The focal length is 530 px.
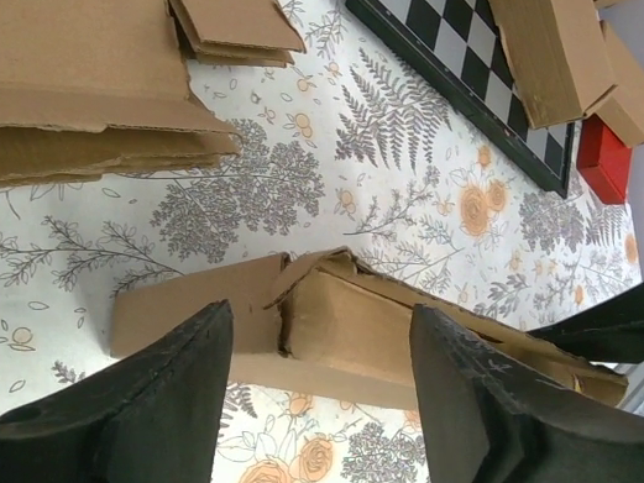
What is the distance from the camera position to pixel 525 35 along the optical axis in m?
0.46

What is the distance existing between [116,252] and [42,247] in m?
0.03

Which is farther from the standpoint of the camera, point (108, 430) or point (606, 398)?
point (606, 398)

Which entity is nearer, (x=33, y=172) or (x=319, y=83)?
(x=33, y=172)

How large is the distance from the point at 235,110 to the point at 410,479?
285mm

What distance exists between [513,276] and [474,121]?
0.490 feet

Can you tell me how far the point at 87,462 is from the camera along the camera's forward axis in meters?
0.06

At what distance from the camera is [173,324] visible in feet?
0.69

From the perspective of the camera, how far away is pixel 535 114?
1.606 ft

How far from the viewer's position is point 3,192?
231mm

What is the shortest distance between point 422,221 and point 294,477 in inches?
8.23

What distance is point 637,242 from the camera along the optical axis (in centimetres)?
73.8

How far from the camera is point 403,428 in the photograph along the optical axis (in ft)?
1.25

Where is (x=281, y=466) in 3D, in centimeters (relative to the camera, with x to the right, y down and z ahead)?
(-2.4, 13.3, 31.2)

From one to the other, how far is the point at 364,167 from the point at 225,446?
205 mm

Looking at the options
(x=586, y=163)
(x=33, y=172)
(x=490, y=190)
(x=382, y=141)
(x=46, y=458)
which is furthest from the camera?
(x=586, y=163)

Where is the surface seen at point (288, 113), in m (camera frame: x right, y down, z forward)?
(-0.021, -0.081, 0.339)

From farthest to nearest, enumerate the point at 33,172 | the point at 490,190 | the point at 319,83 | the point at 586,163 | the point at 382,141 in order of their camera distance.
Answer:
the point at 586,163
the point at 490,190
the point at 382,141
the point at 319,83
the point at 33,172

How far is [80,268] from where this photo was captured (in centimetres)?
24.9

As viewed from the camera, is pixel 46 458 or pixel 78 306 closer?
pixel 46 458

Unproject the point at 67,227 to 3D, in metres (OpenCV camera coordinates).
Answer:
(-0.118, -0.006, 0.247)

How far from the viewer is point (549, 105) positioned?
0.48 meters

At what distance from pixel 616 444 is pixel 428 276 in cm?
37.6
